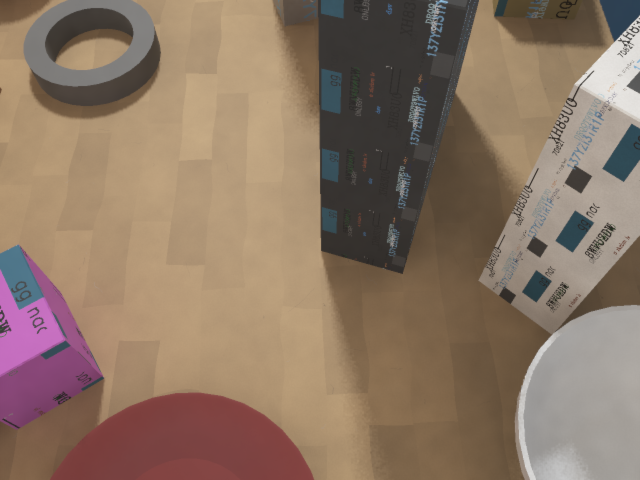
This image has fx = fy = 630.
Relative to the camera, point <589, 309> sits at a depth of 0.444 m.
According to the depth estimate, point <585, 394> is 0.407 m from the camera.
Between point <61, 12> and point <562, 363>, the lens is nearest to point <562, 363>.
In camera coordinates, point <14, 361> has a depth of 0.352 m.
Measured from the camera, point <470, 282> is 0.455 m away.
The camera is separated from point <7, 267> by 0.381 m.
